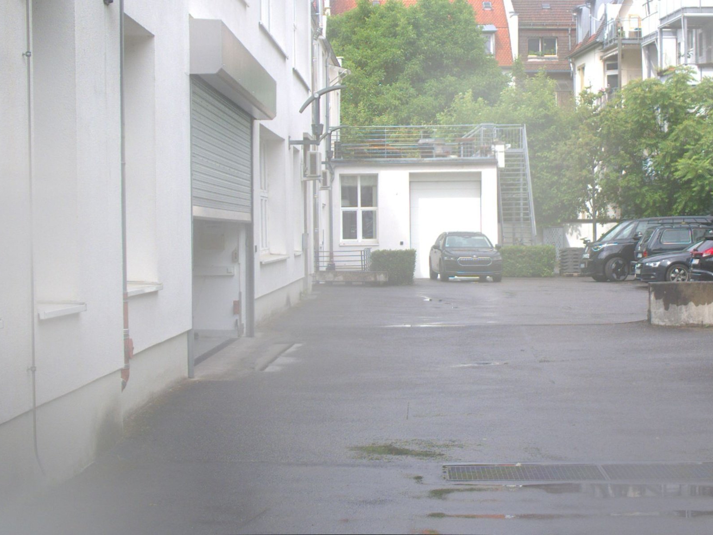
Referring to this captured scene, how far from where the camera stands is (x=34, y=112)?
8.59 m

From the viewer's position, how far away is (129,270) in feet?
37.6

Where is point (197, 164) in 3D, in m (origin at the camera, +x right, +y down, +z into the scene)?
(-1.64, -1.05, 15.75)

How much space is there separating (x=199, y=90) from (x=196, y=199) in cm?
114

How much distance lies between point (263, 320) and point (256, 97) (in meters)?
4.92

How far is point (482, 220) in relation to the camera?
5229 cm

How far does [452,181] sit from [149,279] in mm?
38777

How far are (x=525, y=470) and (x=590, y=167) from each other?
48175 millimetres

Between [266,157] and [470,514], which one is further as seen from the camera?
[266,157]

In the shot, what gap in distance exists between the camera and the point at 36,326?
8.67 m

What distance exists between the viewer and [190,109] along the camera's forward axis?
15.2 meters

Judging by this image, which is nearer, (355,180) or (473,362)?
(473,362)

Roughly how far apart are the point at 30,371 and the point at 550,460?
3892mm

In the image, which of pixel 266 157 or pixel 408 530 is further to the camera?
pixel 266 157

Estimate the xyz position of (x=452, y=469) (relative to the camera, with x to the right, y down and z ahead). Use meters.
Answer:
(0.64, 1.35, 10.32)

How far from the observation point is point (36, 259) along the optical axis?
861 cm

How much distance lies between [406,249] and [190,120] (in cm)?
3661

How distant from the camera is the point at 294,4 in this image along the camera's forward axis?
28.0 metres

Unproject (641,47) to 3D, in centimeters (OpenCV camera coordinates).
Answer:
(1486, -1138, 7958)

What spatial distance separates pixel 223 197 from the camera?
1802 cm

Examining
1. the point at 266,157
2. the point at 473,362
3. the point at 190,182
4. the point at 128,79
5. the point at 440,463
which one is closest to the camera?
the point at 440,463

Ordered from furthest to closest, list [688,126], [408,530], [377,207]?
1. [688,126]
2. [377,207]
3. [408,530]

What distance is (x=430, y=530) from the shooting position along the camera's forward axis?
8272mm
